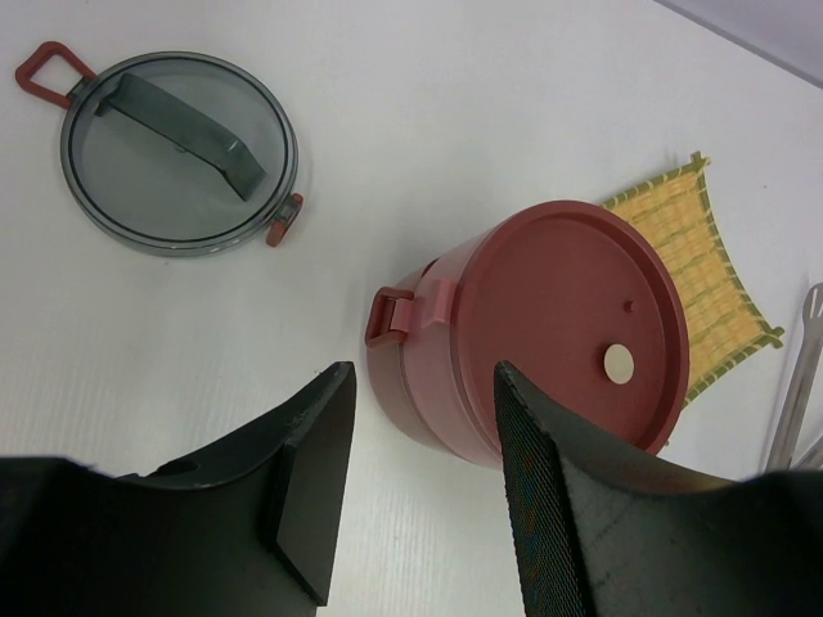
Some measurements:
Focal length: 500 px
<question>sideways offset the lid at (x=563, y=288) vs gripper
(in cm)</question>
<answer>7.4 centimetres to the right</answer>
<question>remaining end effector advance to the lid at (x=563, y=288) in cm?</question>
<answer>~9.5 centimetres</answer>
